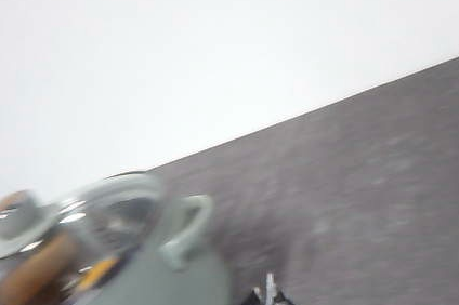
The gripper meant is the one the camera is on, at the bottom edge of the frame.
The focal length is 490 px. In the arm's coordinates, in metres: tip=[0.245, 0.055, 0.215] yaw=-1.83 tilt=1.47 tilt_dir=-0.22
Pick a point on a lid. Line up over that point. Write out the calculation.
Lid: pixel (53, 252)
Spot straight below the gripper: below the image
Error right in the image ≈ -0.281 m
Error up in the image ≈ 0.330 m
Image right, in the arm's axes = (cos(yaw), sin(yaw)) = (cos(-1.83), sin(-1.83)) = (-0.256, -0.967)
Image up, in the arm's axes = (-sin(yaw), cos(yaw)) = (0.967, -0.256)
Move = error right × image right + error up × image up = -0.281 × (-0.256, -0.967) + 0.330 × (0.967, -0.256) = (0.391, 0.187) m
Goal = tip + move = (0.245, 0.055) + (0.391, 0.187) = (0.636, 0.242) m
Distance to move = √(0.391² + 0.187²) = 0.433 m
Already lined up (within 0.02 m)? 0.433 ≥ 0.02, so no
